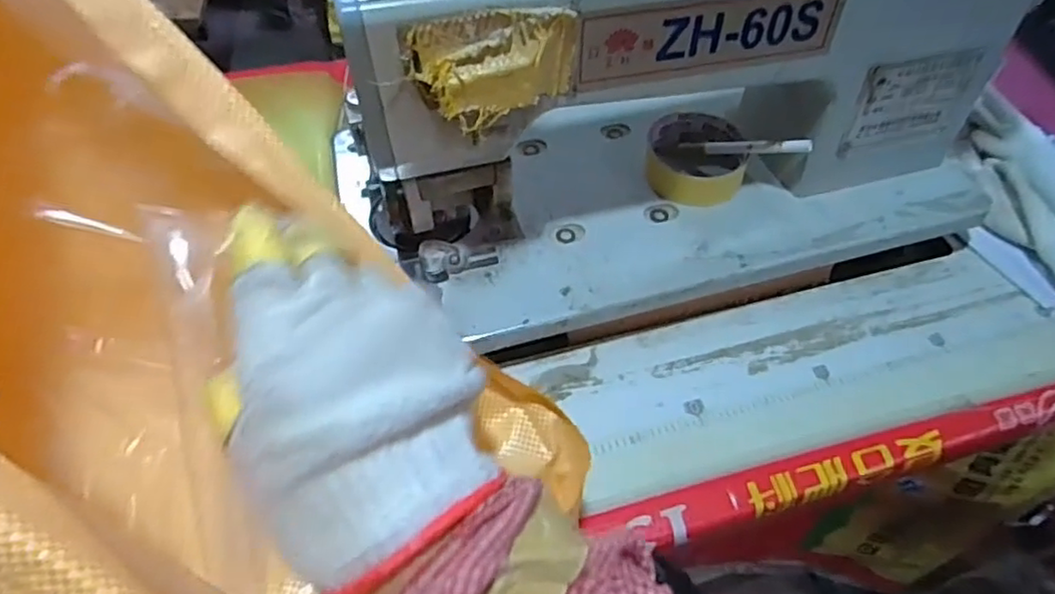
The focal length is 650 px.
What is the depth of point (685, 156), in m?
0.501
